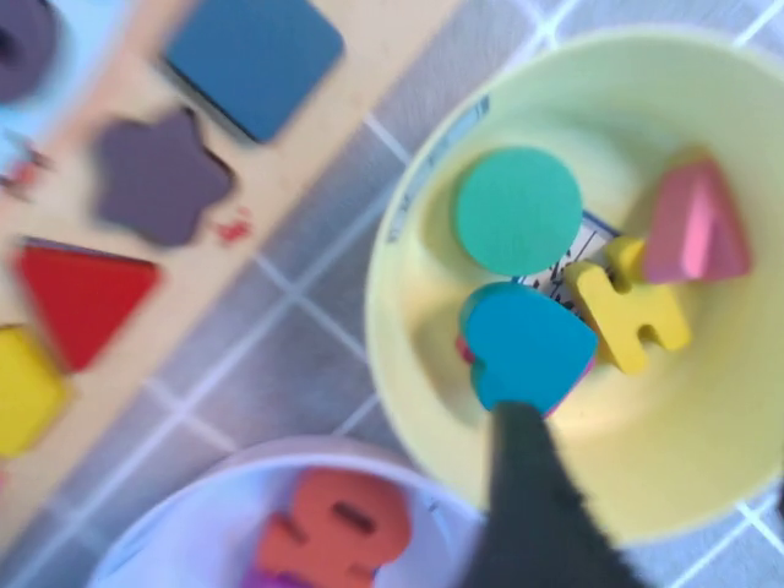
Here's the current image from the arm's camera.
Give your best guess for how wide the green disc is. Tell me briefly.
The width of the green disc is 34 mm.
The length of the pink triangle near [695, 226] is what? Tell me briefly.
Judging from the image, the pink triangle near [695, 226] is about 31 mm long.
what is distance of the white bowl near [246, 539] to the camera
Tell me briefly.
Looking through the camera, the white bowl near [246, 539] is about 232 mm away.
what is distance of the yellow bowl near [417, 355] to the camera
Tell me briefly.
The yellow bowl near [417, 355] sits 217 mm from the camera.
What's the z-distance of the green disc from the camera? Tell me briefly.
The z-distance from the camera to the green disc is 198 mm.
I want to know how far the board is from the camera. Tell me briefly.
Along the camera's viewing axis, the board is 206 mm out.
